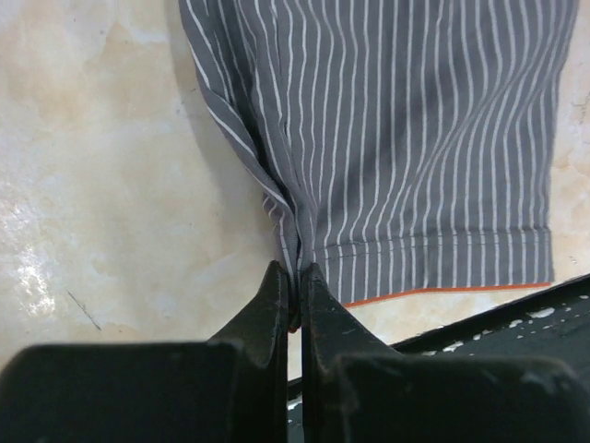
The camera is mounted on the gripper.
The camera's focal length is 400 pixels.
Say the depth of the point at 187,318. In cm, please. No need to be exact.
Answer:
17 centimetres.
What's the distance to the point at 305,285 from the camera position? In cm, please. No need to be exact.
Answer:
12 centimetres.
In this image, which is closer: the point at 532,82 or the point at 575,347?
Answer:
The point at 532,82.
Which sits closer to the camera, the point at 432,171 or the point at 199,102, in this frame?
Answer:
The point at 199,102.
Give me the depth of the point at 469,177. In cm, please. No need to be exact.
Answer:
19 centimetres.
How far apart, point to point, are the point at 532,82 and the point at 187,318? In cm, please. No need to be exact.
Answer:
19 centimetres.
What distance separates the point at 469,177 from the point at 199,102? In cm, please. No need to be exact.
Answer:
13 centimetres.
